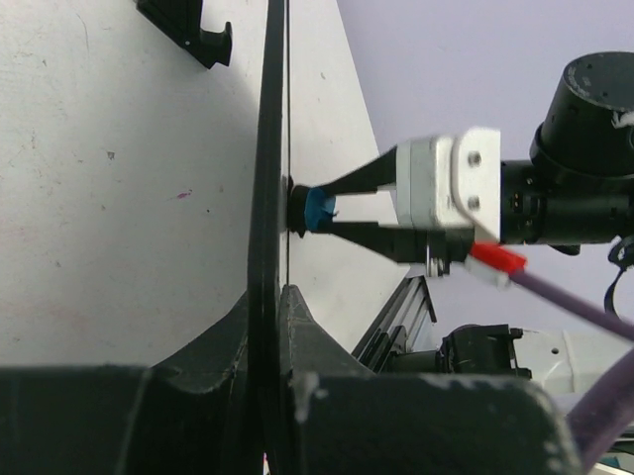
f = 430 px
1. camera to point (511, 222) longer than camera to point (345, 111)?
Nope.
2. Given point (262, 364) and point (583, 21), return the one closer to the camera.
Point (262, 364) is closer.
3. How far into the scene is point (330, 450), counting from the camera?
I'd say 29 mm.
4. Point (445, 246) vs point (203, 246), which is nearer the lens?
Closer: point (445, 246)
5. Calculate the distance from point (330, 450) to point (262, 364).
~57 mm
6. Point (511, 222) and point (583, 21): distance?
Roughly 539 mm in a straight line.
